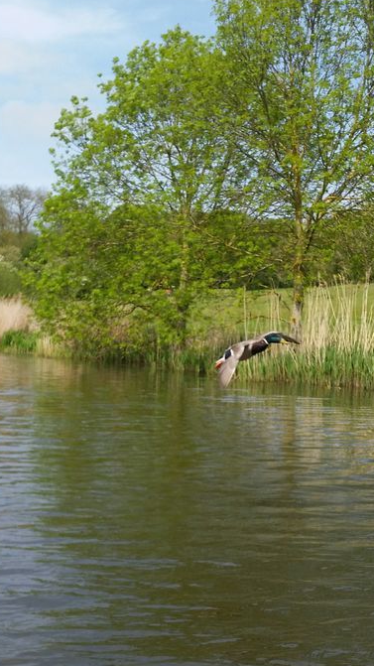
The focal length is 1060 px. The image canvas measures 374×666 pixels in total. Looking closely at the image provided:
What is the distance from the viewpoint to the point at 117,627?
6.89 meters

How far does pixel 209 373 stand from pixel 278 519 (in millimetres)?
22814

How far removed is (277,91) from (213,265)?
6110mm

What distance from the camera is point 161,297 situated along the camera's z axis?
36691 millimetres

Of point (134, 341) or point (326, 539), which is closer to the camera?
point (326, 539)

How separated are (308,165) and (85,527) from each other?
86.8ft

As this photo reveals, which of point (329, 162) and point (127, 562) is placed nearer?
point (127, 562)

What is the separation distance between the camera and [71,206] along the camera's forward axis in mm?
39482

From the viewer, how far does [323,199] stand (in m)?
35.3

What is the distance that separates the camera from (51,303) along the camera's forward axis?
39434 mm

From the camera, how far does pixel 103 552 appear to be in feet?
29.9

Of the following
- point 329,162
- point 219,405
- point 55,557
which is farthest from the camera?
point 329,162

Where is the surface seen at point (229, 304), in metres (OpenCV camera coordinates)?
(1.50, -1.01, 37.80)

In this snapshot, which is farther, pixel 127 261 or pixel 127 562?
pixel 127 261

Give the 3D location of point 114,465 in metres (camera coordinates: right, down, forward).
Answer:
(-0.97, 1.77, 14.15)

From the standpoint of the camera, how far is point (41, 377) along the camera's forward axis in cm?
3023

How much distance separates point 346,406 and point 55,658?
57.5 ft

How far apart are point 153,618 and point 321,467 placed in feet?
25.1

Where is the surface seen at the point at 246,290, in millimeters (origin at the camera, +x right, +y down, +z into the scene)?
(2205, -1577, 39851)

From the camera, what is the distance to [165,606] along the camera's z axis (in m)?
7.41

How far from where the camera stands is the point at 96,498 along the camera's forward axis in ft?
38.4

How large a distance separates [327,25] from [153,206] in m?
8.31

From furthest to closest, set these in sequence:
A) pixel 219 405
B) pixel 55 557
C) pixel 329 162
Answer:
pixel 329 162 → pixel 219 405 → pixel 55 557
